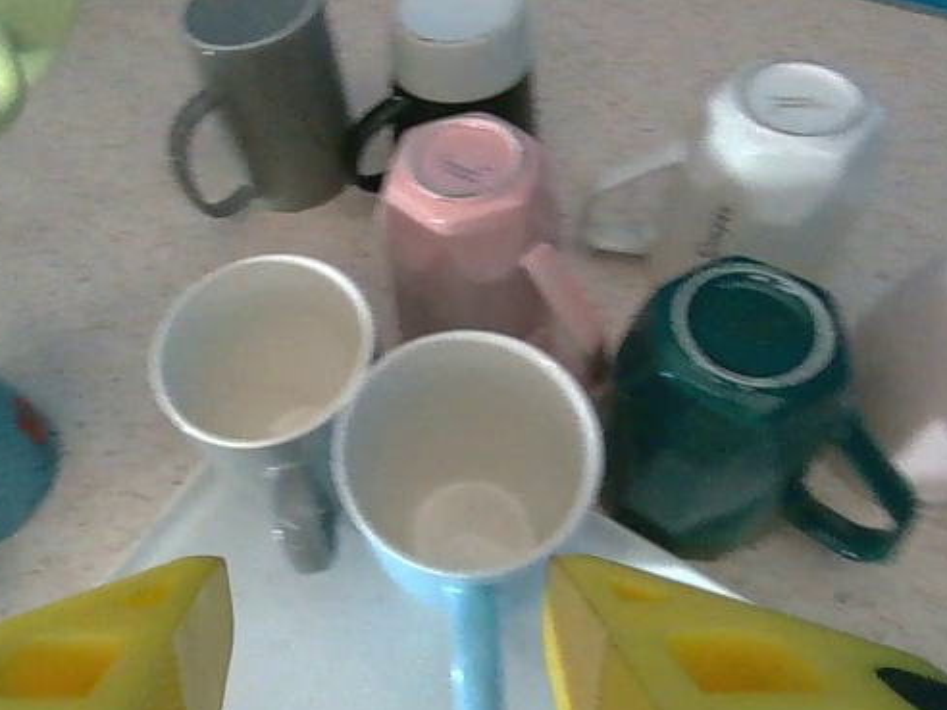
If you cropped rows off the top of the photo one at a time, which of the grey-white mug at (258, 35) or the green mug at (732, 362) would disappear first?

the grey-white mug

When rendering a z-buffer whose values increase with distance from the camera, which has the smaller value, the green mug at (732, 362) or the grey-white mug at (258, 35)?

the green mug

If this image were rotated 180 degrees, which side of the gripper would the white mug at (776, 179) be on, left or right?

left

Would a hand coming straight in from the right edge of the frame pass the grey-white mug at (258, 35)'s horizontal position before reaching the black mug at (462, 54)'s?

no

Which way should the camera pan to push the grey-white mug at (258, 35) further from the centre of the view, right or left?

right

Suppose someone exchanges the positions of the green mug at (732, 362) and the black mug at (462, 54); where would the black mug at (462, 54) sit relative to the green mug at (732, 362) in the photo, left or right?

right

